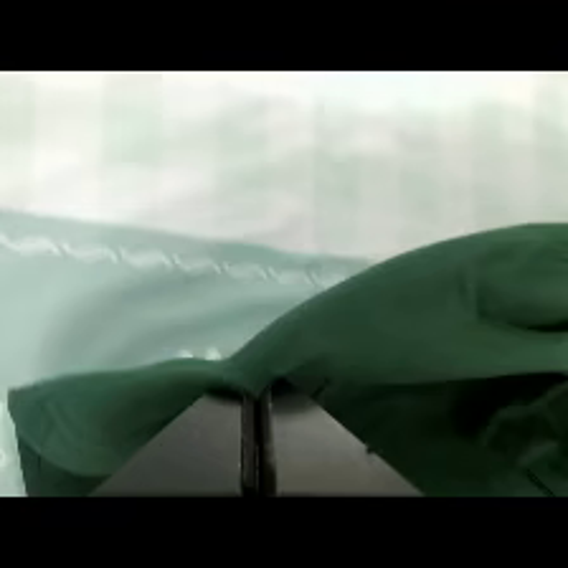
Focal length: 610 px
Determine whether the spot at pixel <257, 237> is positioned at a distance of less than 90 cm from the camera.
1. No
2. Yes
2.
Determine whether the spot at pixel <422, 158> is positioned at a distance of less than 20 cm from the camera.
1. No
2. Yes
1.
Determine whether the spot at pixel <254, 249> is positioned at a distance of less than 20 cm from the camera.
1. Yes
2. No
2.
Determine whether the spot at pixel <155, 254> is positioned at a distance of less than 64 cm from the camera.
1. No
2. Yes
2.
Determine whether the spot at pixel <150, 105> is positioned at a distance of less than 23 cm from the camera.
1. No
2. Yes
1.
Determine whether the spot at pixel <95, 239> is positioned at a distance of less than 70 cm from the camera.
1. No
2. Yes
2.
